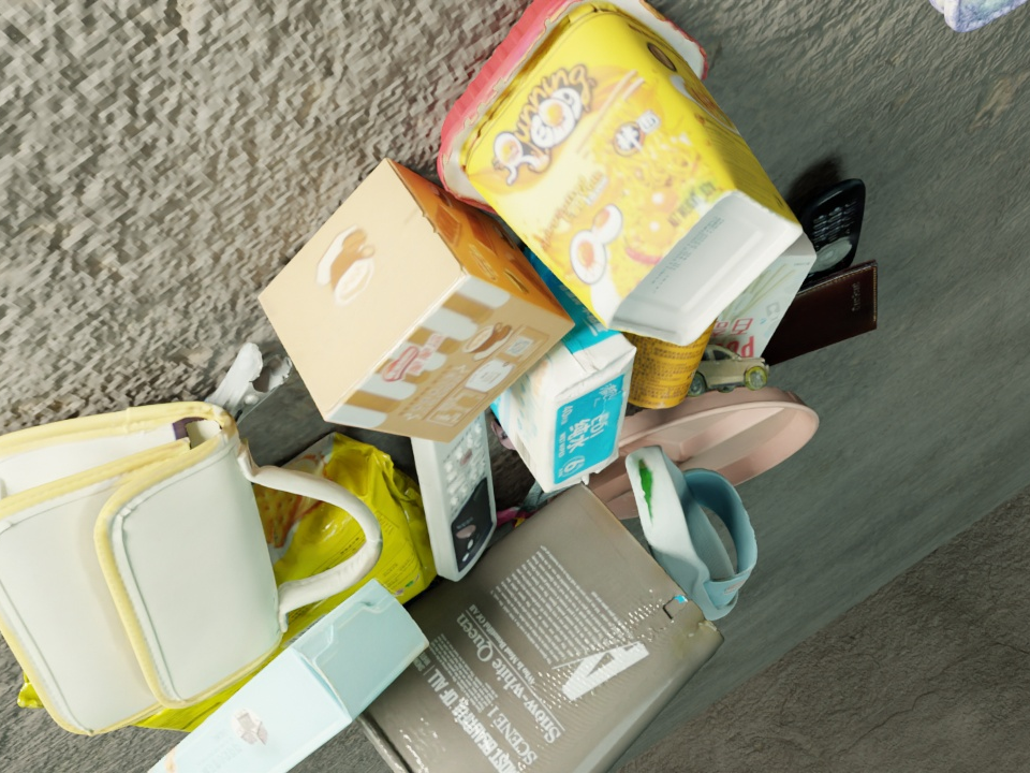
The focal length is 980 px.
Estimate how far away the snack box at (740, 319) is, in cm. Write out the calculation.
Endpoints: (633, 365), (814, 261)
Real size ≈ 14.5 cm
Size in pixels = √((814 − 633)² + (365 − 261)²) = 209 px
Distance = focal length × real size / size in pixels = 980 × 14.5 / 209 = 68.0 cm
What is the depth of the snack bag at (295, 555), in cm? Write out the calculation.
Endpoints: (35, 708), (386, 452)
Real size ≈ 27.4 cm
Size in pixels = √((386 − 35)² + (708 − 452)²) = 434 px
Distance = focal length × real size / size in pixels = 980 × 27.4 / 434 = 61.9 cm
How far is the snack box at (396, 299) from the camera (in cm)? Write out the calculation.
Endpoints: (312, 399), (498, 223)
Real size ≈ 12.0 cm
Size in pixels = √((498 − 312)² + (399 − 223)²) = 256 px
Distance = focal length × real size / size in pixels = 980 × 12.0 / 256 = 45.9 cm
